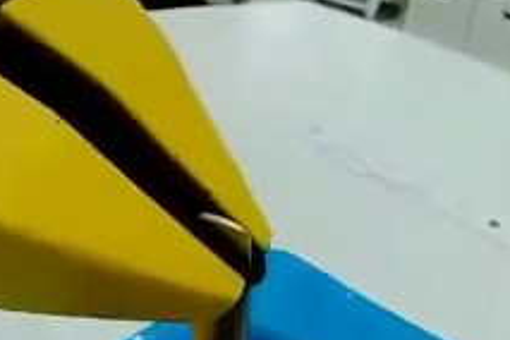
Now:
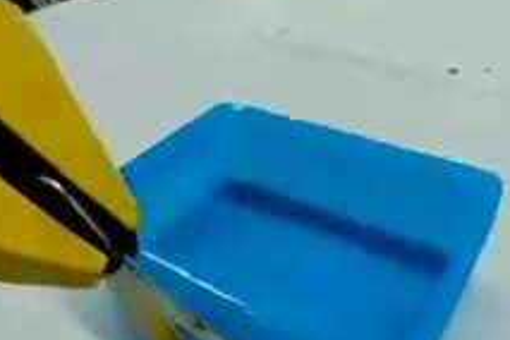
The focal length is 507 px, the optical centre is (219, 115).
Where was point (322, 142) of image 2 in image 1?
[390, 331]
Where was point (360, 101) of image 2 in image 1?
[403, 246]
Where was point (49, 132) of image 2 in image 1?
moved
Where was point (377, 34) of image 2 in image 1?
[418, 157]
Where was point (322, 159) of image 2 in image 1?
out of view
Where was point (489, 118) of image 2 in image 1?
out of view
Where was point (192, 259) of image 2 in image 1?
out of view
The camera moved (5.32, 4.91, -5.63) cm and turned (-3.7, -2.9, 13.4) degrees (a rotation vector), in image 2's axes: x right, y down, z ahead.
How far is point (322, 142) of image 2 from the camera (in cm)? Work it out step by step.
In image 1: (390, 331)
Lens distortion: too large to triangulate
Depth by eye: about 26.2 cm
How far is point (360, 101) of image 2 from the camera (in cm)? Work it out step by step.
In image 1: (403, 246)
Lens distortion: too large to triangulate
Depth by eye: about 39.3 cm
